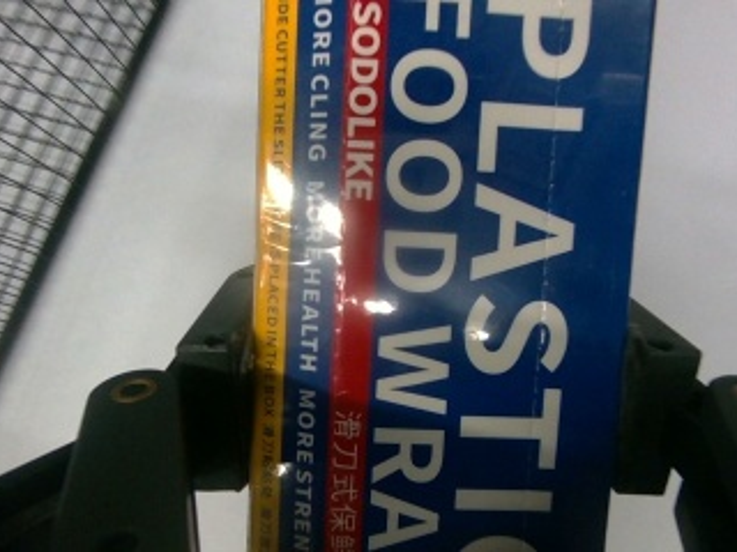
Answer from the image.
Judging by eye, the plastic wrap box @ column 450, row 277 is 6.2 cm from the camera.
From the viewpoint of this photo, point column 219, row 376 is 6.1 cm away.
From the lens, point column 84, row 247 is about 24.2 cm away.
The distance from the camera to point column 411, row 139 comes out to 6.1 cm.
Along the camera's viewing axis, point column 17, row 281 is 24.0 cm out.
